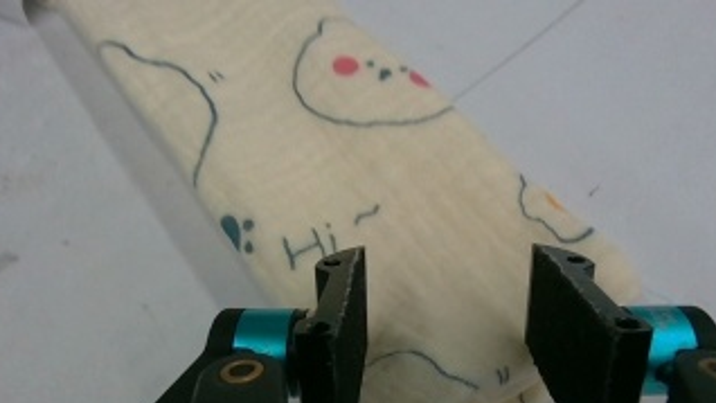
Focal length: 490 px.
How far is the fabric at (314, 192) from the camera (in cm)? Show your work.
Real span ≈ 6.9 cm
Endpoints: (238, 250), (443, 96)
Apparent span = sqrt((443 - 238)^2 + (250 - 96)^2) = 256 px
Distance from the camera = focal length * real span / apparent span = 490 * 6.9 / 256 = 13.2 cm
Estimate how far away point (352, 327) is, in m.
0.078
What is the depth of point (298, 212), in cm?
12.1
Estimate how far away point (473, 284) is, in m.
0.109
